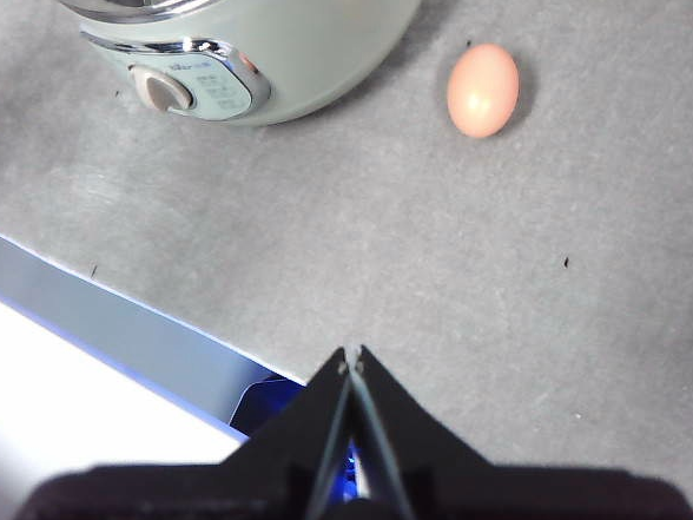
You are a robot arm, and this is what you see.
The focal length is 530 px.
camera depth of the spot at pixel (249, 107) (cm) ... 34
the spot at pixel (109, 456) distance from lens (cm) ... 38
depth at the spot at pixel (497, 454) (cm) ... 30
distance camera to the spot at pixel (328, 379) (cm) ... 11
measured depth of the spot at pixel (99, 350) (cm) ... 44
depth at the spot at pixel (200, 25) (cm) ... 28
